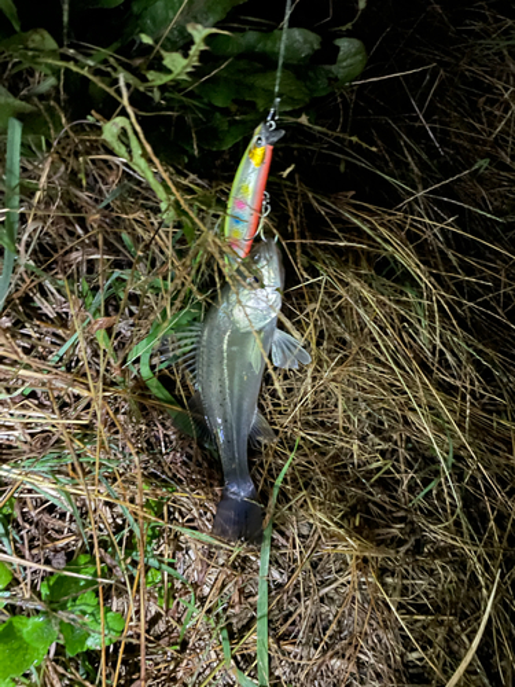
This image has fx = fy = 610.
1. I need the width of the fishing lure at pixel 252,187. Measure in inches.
Around 1.0 in.
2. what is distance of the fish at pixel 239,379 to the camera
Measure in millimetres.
Around 570 mm.
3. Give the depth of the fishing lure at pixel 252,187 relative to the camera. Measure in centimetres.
Around 44.9 cm.
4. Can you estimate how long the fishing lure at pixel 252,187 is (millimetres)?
Around 117 mm.
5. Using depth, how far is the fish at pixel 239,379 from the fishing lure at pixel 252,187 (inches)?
Around 7.6 in.
